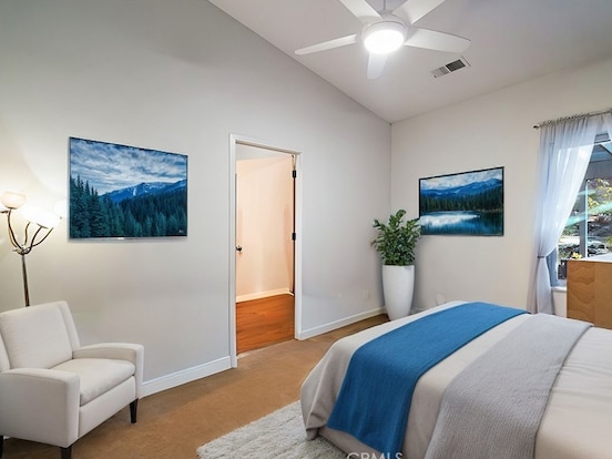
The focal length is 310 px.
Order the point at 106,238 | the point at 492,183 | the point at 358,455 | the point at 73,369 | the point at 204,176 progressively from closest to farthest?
the point at 358,455 → the point at 73,369 → the point at 106,238 → the point at 204,176 → the point at 492,183

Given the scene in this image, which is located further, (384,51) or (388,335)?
(384,51)

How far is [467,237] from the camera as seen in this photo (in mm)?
3878

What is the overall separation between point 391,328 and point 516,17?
2.69 metres

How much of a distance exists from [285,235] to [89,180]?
3503mm

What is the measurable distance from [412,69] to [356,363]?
3.10 meters

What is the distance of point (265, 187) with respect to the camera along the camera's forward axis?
18.7 ft

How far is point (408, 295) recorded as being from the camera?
4117 millimetres

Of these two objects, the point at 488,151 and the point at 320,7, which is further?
the point at 488,151

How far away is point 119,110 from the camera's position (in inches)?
96.8

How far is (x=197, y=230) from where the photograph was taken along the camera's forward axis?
2.86 m

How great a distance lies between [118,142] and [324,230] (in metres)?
2.29

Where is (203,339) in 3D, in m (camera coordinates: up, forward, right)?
(-1.00, 2.88, -0.92)

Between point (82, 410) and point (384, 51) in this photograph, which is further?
point (384, 51)

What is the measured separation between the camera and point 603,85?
9.31 feet

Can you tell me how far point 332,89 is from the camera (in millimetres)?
3995

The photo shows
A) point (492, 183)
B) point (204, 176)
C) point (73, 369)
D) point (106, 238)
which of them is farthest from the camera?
point (492, 183)

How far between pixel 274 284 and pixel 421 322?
4159 mm

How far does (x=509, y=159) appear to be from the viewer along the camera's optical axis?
3495 millimetres

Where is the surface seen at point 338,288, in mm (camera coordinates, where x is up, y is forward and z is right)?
(-776, 4062, 435)

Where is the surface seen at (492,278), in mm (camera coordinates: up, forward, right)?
(-592, 3630, 2241)

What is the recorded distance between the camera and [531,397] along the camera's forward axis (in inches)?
44.9

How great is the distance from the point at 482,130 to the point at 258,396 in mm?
3771
